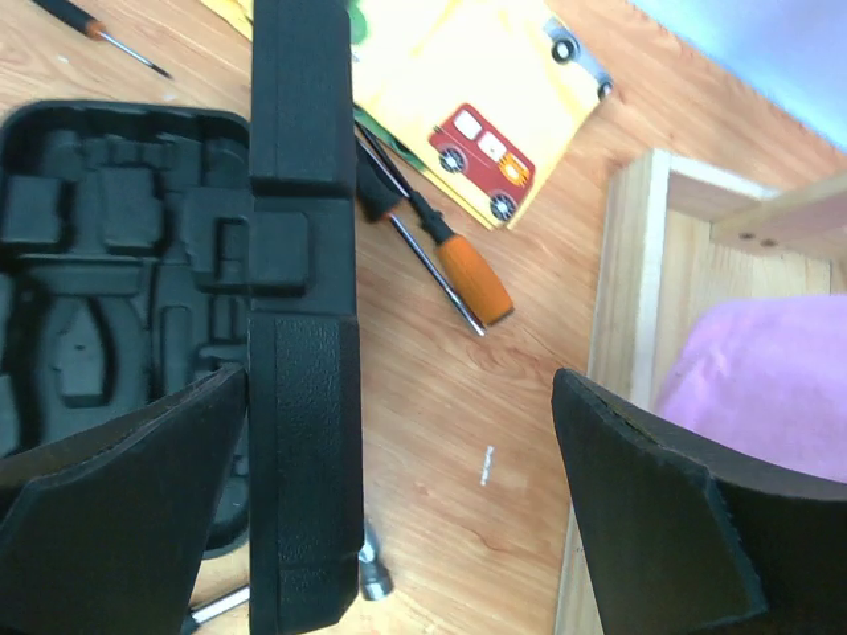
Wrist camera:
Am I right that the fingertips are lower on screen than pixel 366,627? No.
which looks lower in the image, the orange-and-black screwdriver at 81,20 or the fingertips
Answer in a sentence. The fingertips are lower in the image.
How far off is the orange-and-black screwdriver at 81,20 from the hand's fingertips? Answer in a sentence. The Euclidean distance from the gripper fingertips to the orange-and-black screwdriver at 81,20 is 33.3 cm.
